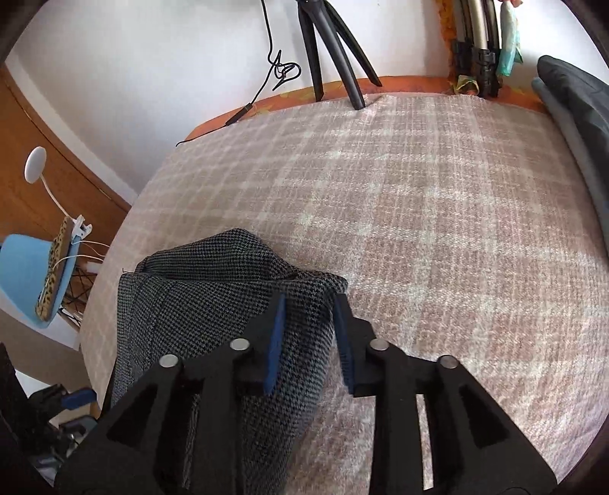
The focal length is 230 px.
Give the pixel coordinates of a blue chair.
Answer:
(27, 274)

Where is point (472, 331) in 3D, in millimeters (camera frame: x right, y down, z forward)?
(110, 58, 118)

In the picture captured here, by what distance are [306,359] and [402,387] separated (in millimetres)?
62

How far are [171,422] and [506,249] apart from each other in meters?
0.218

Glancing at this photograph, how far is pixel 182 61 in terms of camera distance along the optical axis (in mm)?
312

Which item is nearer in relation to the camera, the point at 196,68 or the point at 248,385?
the point at 248,385

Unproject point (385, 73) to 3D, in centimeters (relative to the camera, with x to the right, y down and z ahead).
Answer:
(12.1, -25.9, 27.2)

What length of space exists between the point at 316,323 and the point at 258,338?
1.62 inches

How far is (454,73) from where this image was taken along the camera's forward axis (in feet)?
0.724

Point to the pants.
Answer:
(213, 297)

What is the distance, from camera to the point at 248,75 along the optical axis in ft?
1.113

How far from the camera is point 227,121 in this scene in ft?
1.492

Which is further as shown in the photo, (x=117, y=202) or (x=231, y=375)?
(x=117, y=202)

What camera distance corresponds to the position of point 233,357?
0.068 metres

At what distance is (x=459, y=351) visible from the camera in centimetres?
11.6

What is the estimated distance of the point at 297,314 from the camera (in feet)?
0.378

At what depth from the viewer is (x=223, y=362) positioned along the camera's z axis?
0.065 m

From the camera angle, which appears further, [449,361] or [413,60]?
[413,60]
